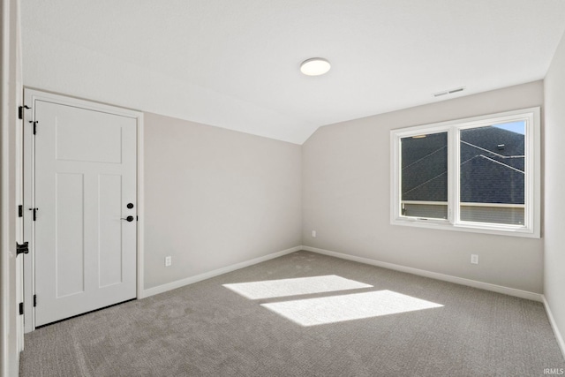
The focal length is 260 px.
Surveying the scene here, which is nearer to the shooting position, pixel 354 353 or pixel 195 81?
pixel 354 353

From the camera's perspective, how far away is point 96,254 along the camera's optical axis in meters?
2.78

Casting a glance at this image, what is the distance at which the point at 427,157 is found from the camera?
3924mm

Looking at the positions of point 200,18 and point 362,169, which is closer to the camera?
point 200,18

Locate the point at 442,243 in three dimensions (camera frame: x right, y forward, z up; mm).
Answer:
(2279, 3648, -778)

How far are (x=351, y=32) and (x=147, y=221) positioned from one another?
2976 mm

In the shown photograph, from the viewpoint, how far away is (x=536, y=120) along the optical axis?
297cm

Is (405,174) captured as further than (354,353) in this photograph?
Yes

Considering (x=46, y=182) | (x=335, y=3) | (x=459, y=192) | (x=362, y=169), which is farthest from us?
(x=362, y=169)

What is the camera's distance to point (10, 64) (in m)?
1.42

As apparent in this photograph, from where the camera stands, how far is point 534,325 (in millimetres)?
2459

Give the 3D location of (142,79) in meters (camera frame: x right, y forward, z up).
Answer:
(-1.51, 2.77, 1.17)

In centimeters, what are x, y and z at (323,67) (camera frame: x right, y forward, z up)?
(42, 263, 124)

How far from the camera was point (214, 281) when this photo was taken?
362cm

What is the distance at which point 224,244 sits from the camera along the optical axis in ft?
13.1

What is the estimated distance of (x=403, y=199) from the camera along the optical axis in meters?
4.15

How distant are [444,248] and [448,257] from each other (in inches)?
5.0

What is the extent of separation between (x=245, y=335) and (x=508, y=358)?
212cm

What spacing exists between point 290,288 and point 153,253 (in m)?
1.80

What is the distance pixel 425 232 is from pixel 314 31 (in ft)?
10.5

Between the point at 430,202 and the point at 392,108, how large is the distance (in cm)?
155

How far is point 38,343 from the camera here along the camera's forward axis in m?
2.18

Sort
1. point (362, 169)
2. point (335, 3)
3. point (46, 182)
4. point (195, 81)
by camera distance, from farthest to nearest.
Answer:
point (362, 169)
point (195, 81)
point (46, 182)
point (335, 3)
